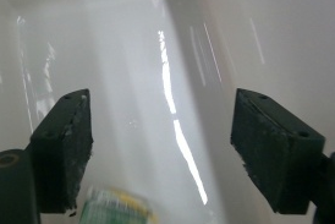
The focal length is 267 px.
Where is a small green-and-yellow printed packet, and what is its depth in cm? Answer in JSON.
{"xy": [116, 216], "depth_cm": 19.4}
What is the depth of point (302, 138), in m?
0.07
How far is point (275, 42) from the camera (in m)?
0.17
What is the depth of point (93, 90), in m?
0.21
